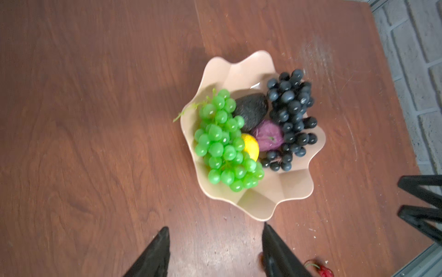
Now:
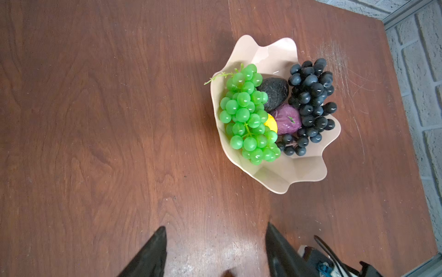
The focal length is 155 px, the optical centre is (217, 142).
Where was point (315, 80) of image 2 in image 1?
[292, 97]
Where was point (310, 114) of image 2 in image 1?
[291, 130]
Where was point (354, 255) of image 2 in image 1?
[351, 256]
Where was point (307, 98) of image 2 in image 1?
[285, 116]
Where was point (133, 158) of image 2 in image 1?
[114, 201]
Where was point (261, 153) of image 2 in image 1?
[241, 183]
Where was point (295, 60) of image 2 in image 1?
[273, 71]
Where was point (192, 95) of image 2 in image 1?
[168, 124]
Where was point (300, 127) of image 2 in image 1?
[282, 142]
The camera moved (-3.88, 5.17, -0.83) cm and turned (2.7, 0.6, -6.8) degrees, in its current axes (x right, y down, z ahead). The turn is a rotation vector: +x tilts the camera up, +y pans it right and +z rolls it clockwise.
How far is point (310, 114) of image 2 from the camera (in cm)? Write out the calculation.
In image 1: (291, 130)
Lens distortion: small
With the camera's turn undone = (291, 130) rotated by (-2.7, -0.6, 6.8) degrees = (289, 146)
Shift in y = 146 - 114 = 32 px
Pixels from centre = 146 - 142 = 4 px
Depth = (focal length * move down - pixels from centre * move ahead) / shift = (155 * 5.17 - 4 * (-0.83)) / 32 = (801.35 - (-3.32)) / 32 = 804.67 / 32 = 25.1 cm
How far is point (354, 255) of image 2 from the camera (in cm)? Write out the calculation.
In image 1: (351, 256)
Lens distortion: small, but non-square pixels can throw off triangulation
Estimated depth ≈ 34.4 cm
